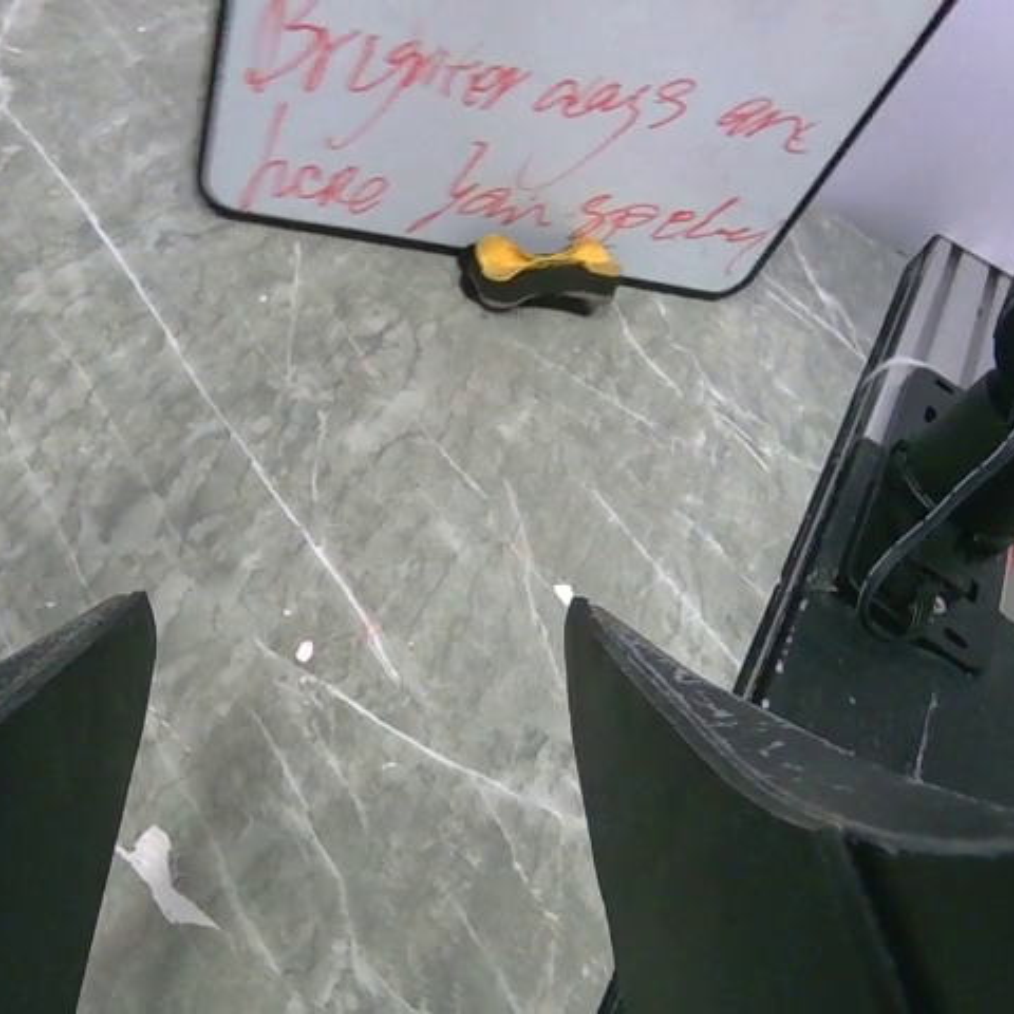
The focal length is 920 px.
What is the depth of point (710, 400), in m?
0.449
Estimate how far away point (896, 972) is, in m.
0.056
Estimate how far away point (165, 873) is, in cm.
25.0
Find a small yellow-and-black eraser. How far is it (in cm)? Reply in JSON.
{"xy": [565, 279], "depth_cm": 44.3}
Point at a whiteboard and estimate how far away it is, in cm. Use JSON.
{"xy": [639, 125], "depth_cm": 41.1}
